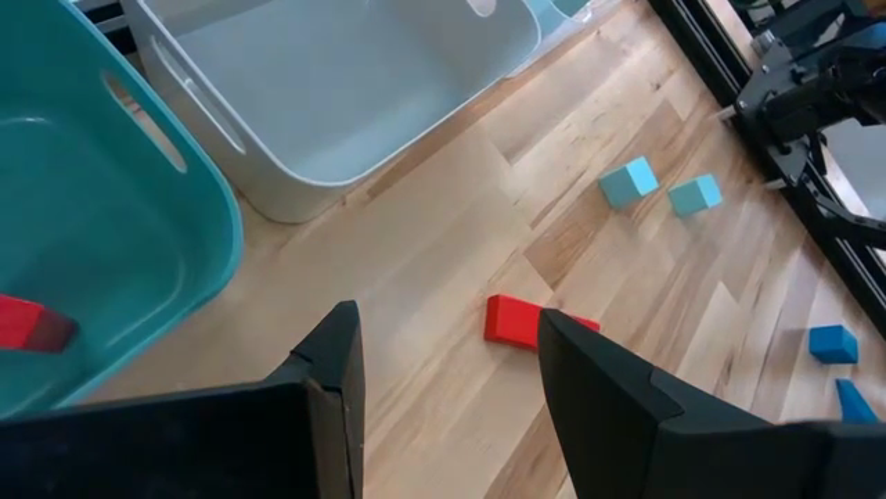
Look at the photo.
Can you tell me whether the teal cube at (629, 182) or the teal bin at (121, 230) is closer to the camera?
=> teal bin
